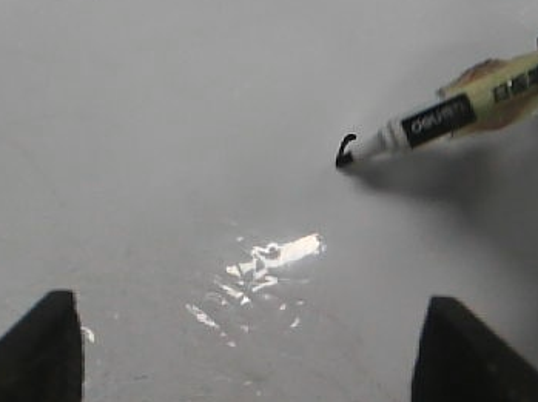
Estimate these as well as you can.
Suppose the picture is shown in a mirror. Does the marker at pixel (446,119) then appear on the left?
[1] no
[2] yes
2
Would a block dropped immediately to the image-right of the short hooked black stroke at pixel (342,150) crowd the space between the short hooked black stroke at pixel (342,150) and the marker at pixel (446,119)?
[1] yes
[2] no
1
